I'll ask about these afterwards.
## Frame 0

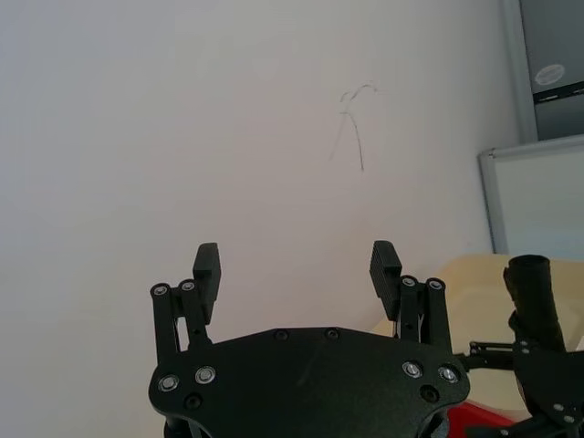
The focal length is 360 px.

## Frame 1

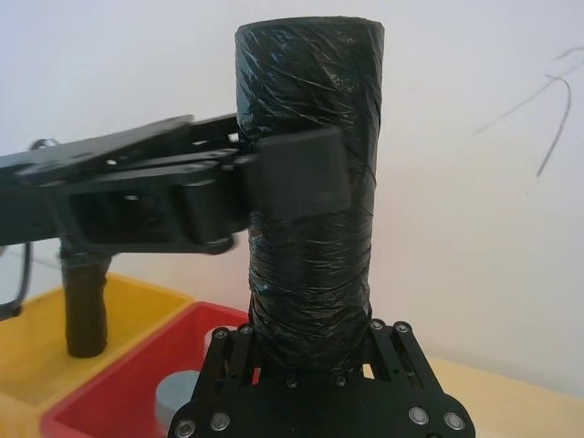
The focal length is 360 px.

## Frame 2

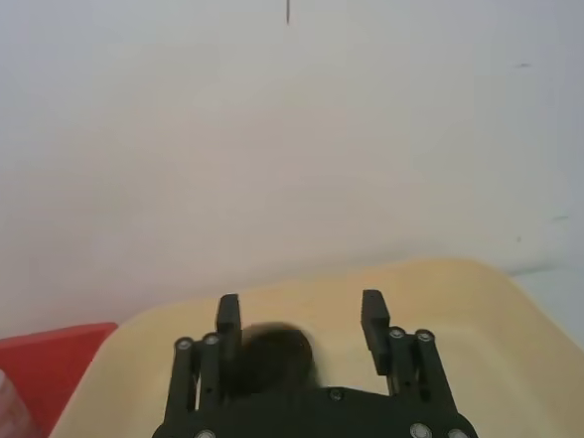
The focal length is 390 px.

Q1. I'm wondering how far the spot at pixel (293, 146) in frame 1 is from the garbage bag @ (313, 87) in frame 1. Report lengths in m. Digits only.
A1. 0.019

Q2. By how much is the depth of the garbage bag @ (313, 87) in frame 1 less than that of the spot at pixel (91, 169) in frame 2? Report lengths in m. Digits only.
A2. 0.277

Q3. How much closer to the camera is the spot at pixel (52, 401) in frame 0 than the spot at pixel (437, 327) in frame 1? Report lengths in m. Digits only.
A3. 0.120

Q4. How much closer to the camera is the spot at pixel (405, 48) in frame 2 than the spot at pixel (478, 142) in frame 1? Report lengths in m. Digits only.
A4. 0.065

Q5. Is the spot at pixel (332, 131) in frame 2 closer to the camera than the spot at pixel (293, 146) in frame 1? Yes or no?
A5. no

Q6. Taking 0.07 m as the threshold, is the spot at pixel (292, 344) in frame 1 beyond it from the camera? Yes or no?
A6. yes

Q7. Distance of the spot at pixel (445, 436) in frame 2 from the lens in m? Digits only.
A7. 0.099

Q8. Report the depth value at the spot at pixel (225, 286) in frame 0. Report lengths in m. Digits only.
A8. 0.459

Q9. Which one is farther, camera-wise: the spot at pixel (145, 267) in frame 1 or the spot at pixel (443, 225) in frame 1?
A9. spot at pixel (145, 267) in frame 1

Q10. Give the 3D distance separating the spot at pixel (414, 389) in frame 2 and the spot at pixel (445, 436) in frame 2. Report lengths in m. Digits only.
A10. 0.029

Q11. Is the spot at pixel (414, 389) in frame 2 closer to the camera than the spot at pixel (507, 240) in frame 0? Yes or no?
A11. yes

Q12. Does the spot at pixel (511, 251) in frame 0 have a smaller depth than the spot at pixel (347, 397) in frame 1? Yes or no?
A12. no

